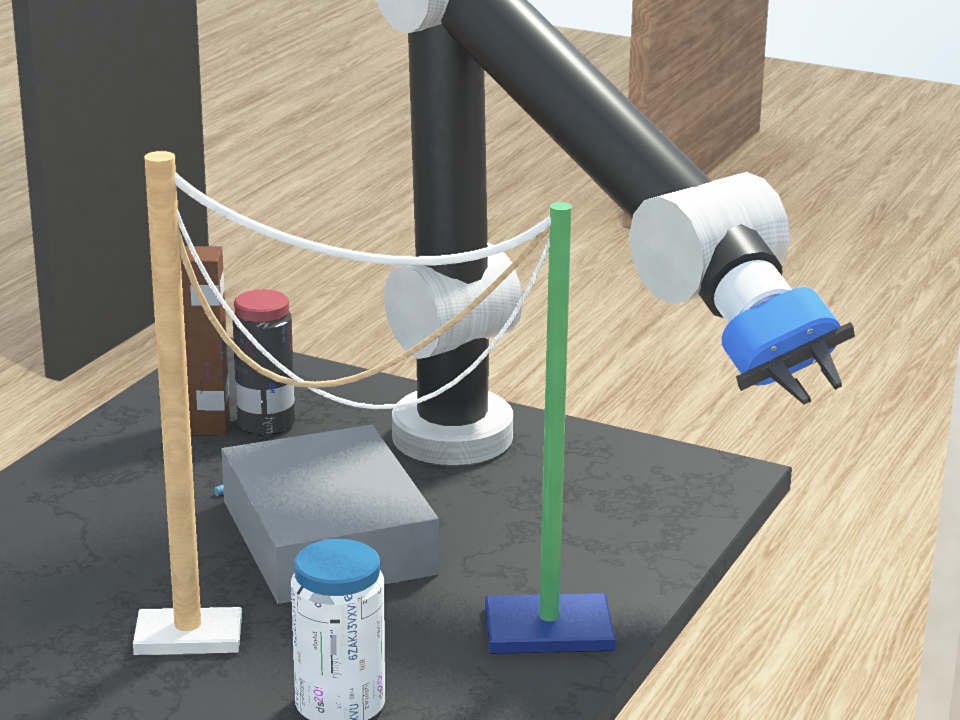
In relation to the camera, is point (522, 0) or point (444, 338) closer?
point (522, 0)

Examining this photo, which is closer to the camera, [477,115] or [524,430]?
[477,115]

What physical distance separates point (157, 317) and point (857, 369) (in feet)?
9.599

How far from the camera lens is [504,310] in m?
2.073

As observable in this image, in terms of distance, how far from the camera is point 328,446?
2.011 metres

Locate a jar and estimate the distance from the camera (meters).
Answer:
(255, 390), 2.134 meters

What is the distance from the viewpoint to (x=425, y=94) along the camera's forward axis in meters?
1.975

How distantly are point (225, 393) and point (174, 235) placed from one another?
534mm

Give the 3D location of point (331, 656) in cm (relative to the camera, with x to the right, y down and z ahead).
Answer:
(-12.0, 24.1, 165.2)

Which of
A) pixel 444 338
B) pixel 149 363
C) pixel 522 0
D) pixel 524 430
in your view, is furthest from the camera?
pixel 149 363

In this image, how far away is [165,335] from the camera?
5.480 feet

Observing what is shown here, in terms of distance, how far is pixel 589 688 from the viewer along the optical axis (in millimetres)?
1744

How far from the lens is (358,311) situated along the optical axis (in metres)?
4.640

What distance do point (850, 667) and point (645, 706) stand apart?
36.5 cm

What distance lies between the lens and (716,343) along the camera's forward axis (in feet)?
14.767

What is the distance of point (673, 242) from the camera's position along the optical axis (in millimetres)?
1785

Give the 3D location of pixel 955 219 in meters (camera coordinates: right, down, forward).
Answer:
(1.215, -0.359, 5.204)

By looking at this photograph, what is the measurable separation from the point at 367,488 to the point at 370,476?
0.024 m
